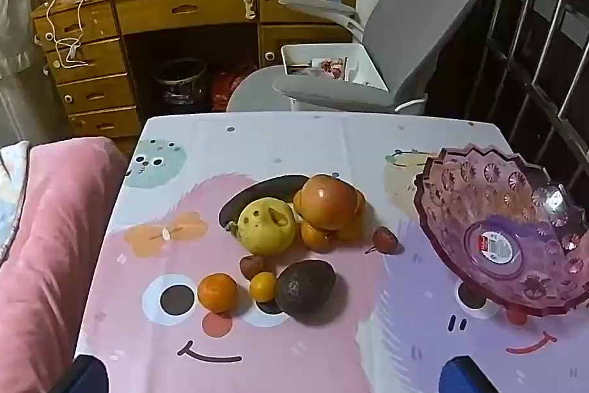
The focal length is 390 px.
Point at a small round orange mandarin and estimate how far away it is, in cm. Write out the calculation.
Location: (217, 293)
Opposite edges: (203, 278), (235, 309)
Span in pixels = sqrt((235 - 203)^2 + (309 - 278)^2) = 45 px
True span: about 4.9 cm
Distance from the camera = focal length * true span / span in pixels = 390 * 4.9 / 45 = 42.5 cm
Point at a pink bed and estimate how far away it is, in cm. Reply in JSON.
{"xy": [17, 262], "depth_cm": 65.0}
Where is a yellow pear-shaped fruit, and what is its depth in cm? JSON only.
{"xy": [267, 224], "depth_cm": 43.8}
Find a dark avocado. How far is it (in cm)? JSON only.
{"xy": [304, 288], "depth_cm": 40.3}
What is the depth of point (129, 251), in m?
0.49
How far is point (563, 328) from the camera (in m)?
0.40
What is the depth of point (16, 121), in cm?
131.2
